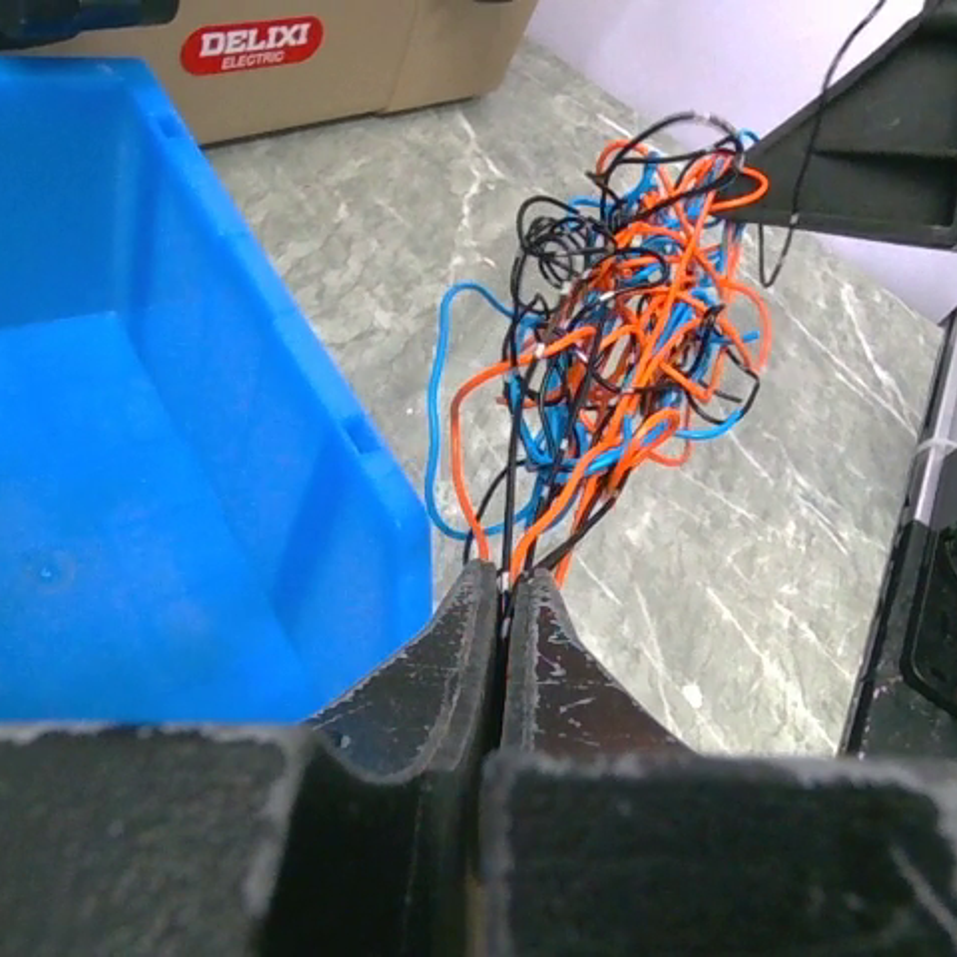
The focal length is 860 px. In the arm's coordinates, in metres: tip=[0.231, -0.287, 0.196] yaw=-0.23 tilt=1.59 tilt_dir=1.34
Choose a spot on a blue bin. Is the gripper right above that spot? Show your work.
Blue bin: pixel (68, 517)
Going straight down, the gripper lands at: (326, 870)
Error right in the image ≈ -0.113 m
Error up in the image ≈ 0.106 m
Image right, in the arm's axes = (cos(yaw), sin(yaw)) = (cos(-0.23), sin(-0.23)) = (0.974, -0.228)
Image up, in the arm's axes = (-sin(yaw), cos(yaw)) = (0.228, 0.974)
Move = error right * image right + error up * image up = -0.113 * (0.974, -0.228) + 0.106 * (0.228, 0.974) = (-0.086, 0.129) m
Goal = tip + move = (0.231, -0.287) + (-0.086, 0.129) = (0.145, -0.158) m
Length of the move = sqrt((-0.086)^2 + 0.129^2) = 0.155 m
Lined up (within 0.02 m)? 0.155 >= 0.02, so no
